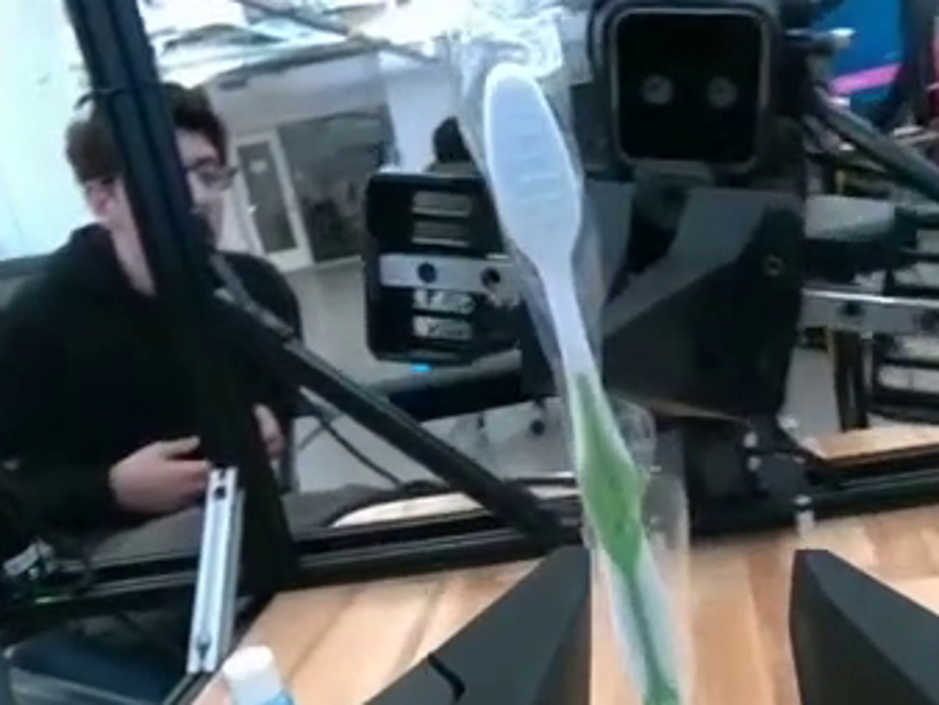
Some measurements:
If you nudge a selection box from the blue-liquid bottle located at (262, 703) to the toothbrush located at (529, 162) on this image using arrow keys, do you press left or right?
right

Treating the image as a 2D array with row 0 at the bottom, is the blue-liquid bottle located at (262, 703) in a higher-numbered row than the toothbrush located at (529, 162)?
no

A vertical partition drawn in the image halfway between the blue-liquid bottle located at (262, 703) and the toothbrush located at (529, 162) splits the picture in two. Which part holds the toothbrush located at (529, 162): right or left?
right

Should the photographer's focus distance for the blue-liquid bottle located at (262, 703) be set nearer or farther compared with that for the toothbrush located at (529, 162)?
farther

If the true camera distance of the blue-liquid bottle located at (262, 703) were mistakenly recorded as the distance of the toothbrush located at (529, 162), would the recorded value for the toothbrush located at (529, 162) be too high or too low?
too high

